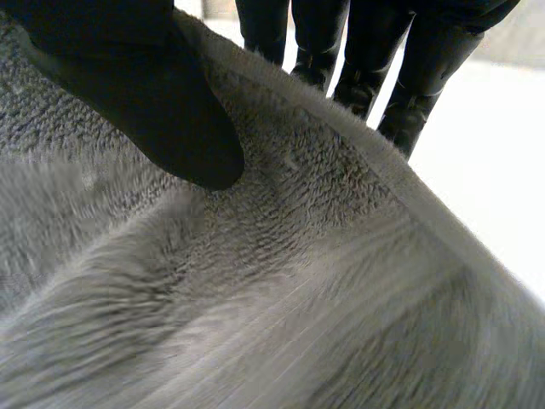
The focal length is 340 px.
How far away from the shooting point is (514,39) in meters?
0.471

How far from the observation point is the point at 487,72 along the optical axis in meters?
0.438
